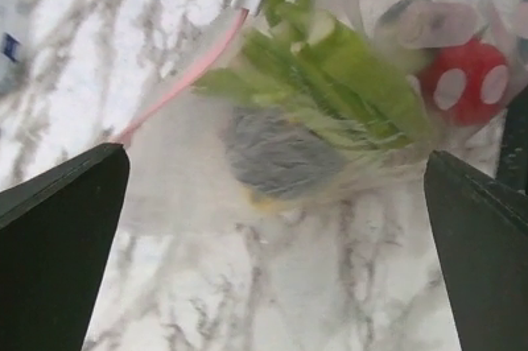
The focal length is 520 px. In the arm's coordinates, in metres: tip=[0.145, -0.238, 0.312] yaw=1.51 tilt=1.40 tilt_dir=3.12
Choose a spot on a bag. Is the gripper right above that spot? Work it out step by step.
Bag: at (298, 106)
Where the gripper would land: (374, 311)
Error right in the image ≈ -0.004 m
Error up in the image ≈ 0.052 m
Image right, in the arm's axes = (cos(yaw), sin(yaw)) = (cos(1.51), sin(1.51)) = (0.061, 0.998)
Image up, in the arm's axes = (-sin(yaw), cos(yaw)) = (-0.998, 0.061)
Move = error right · image right + error up · image up = -0.004 · (0.061, 0.998) + 0.052 · (-0.998, 0.061) = (-0.052, -0.001) m
Target = tip + move = (0.145, -0.238) + (-0.052, -0.001) = (0.093, -0.239) m
Length of the move = √((-0.052)² + (-0.001)²) = 0.052 m
Lined up (within 0.02 m)? 0.052 ≥ 0.02, so no
